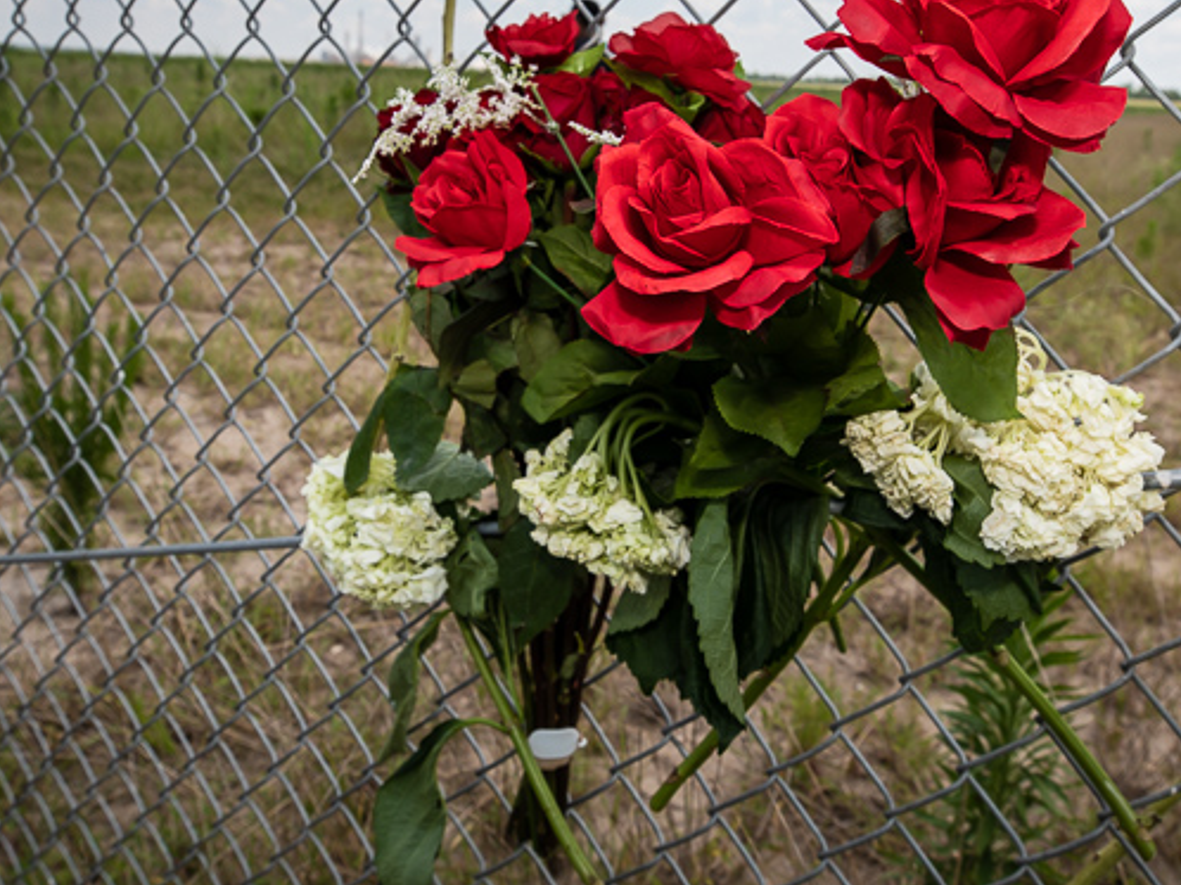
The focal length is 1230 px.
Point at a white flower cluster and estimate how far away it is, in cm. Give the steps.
Position in the image: (1025, 461)
Endpoints: (845, 440), (1156, 468)
Size in the image = √((1156 − 845)² + (468 − 440)²) = 312 px
True size ≈ 12.4 cm
Distance from the camera = focal length × true size / size in the image = 1230 × 12.4 / 312 = 48.9 cm
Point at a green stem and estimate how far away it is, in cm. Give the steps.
Position in the image: (769, 677)
Endpoints: (655, 810), (869, 544)
Size in the image = √((869 − 655)² + (810 − 544)²) = 341 px
True size ≈ 15.5 cm
Distance from the camera = focal length × true size / size in the image = 1230 × 15.5 / 341 = 55.9 cm
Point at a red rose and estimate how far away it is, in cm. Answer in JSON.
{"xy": [994, 34], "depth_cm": 42.1}
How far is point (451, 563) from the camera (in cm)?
60.7
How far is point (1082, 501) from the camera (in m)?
0.48
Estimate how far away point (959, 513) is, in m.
0.50
